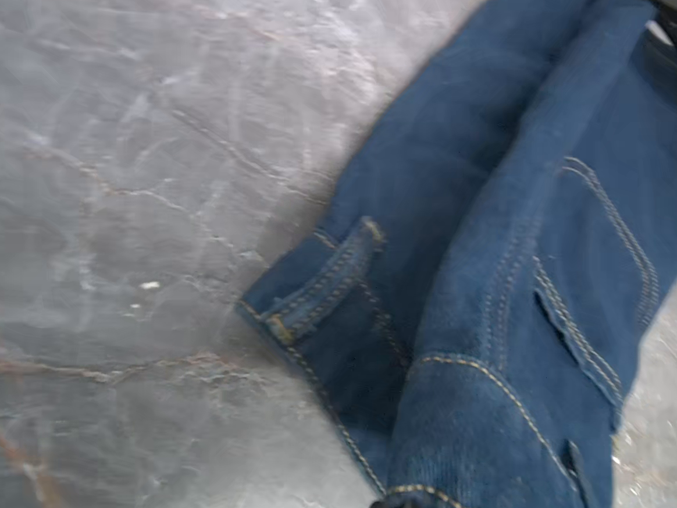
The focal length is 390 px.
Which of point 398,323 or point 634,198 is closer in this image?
point 398,323

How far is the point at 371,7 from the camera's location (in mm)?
194

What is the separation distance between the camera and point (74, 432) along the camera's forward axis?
124 millimetres

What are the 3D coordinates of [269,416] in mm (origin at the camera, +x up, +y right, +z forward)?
(-58, -25, 148)

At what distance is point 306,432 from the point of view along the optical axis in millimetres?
152

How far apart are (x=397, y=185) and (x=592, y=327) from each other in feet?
0.466

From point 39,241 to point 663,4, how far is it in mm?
363

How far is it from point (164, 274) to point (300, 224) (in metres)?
0.052

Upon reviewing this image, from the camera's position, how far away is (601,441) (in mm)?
196

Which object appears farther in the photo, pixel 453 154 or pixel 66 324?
pixel 453 154

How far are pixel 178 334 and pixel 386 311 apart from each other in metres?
0.081

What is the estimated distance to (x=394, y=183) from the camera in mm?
184

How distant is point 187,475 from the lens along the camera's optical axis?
134 millimetres

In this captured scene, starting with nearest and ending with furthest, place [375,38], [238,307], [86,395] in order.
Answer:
[86,395], [238,307], [375,38]

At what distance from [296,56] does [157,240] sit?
9.1 cm

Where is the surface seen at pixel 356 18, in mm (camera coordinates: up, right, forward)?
(101, 10, 190)

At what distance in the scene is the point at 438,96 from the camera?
20.3 centimetres

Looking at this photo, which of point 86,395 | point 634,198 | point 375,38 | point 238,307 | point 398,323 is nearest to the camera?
point 86,395

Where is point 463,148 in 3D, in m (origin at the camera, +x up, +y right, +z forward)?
(0.051, 0.066, 0.202)

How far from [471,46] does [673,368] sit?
0.289 m

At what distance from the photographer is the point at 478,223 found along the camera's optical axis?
16.4 cm

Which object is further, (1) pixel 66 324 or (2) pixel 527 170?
(2) pixel 527 170

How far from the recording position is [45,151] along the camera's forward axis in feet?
0.437
